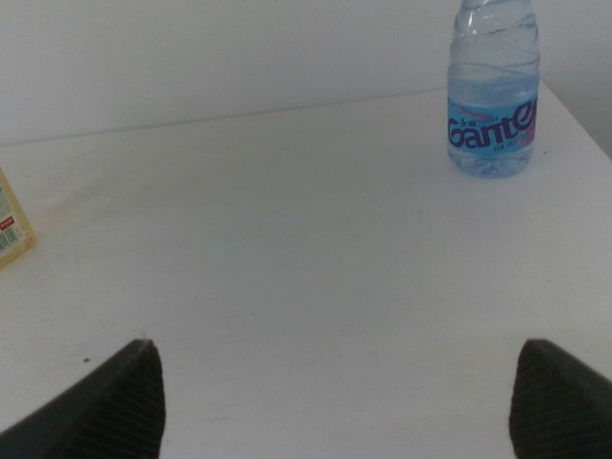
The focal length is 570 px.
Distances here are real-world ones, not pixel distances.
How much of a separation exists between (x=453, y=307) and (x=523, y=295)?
0.04 metres

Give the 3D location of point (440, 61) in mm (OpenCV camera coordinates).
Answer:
(139, -173, 600)

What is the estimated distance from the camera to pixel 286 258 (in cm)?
39.9

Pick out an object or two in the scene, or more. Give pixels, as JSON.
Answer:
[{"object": "small water bottle", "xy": [492, 88]}]

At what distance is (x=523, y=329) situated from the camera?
31.7cm

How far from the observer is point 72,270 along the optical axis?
0.42m

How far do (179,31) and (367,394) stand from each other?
1.413 ft

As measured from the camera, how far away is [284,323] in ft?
1.13

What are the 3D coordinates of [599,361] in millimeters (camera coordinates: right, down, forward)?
(148, 66, 293)

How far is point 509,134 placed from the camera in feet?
1.40

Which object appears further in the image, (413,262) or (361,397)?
(413,262)

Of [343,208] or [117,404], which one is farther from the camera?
[343,208]

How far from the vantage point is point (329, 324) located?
1.114 ft

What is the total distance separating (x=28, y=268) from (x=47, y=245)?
1.16 inches

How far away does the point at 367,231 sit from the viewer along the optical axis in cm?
41.3

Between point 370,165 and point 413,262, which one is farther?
point 370,165

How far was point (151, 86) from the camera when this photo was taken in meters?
0.61

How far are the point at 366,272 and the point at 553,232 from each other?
127 millimetres
